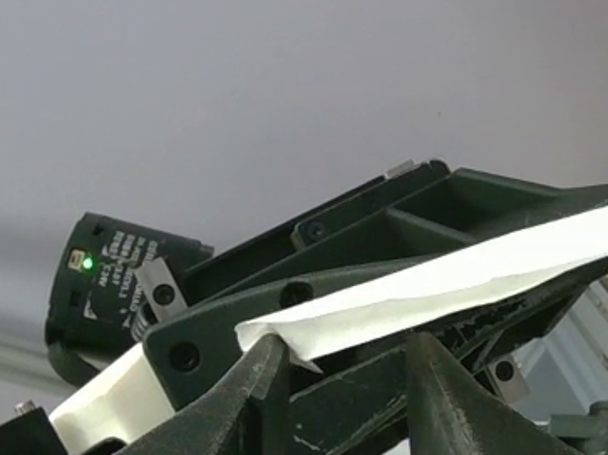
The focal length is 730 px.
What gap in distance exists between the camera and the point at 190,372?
0.18m

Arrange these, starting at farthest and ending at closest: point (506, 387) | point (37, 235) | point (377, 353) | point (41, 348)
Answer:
point (41, 348) → point (37, 235) → point (506, 387) → point (377, 353)

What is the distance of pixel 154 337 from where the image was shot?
0.600 feet

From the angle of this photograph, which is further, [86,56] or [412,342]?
[86,56]

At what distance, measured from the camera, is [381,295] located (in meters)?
0.16

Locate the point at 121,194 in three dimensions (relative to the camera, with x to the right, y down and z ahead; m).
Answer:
(-0.161, -0.028, 0.663)

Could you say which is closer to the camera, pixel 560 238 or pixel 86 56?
pixel 560 238

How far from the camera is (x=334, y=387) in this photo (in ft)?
0.57

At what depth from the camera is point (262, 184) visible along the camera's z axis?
66.6cm

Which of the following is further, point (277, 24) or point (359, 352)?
point (277, 24)

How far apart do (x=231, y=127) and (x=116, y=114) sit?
0.315 feet

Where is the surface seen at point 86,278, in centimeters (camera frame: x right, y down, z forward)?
(-7.7, 1.9, 26.4)

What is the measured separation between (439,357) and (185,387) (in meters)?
0.08

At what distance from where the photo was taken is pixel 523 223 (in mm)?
179

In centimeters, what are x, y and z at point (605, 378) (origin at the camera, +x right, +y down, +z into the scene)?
(27.7, 13.9, 64.3)

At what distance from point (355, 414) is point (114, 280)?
0.402ft

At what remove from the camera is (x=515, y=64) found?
63.0 centimetres

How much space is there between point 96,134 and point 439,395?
575 millimetres

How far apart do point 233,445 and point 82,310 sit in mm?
188

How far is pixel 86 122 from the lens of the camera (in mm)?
629

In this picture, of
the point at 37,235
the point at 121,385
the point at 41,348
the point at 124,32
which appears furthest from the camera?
the point at 41,348

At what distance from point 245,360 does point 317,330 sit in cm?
4.8

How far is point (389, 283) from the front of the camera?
0.16 meters
